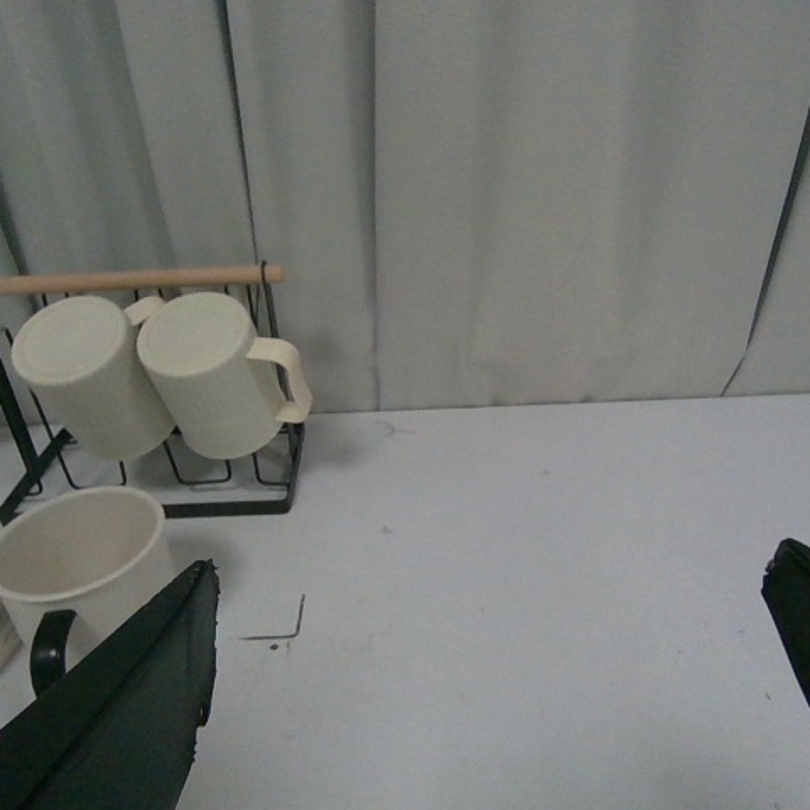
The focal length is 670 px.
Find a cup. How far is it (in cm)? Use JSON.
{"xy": [210, 367], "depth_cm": 42.2}
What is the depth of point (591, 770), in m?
0.338
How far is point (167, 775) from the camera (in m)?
0.083
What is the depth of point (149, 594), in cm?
36.6
